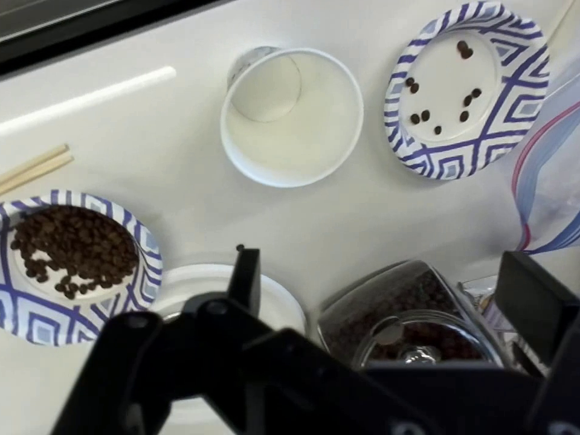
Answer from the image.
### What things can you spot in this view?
I can see patterned paper dishes, dark brown beans, a white cup, a clear container with a lid, a plastic bag, wooden sticks and a black gripper.

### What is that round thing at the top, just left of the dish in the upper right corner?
It is a white cup, seen from above.

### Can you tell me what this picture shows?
A dark robot gripper hovers over a white surface set with patterned paper dishes, a white cup and a clear container, with dark brown beans in several of them.

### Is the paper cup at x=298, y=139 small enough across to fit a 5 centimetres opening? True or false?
False.

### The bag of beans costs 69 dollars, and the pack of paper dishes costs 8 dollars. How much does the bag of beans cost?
69 dollars

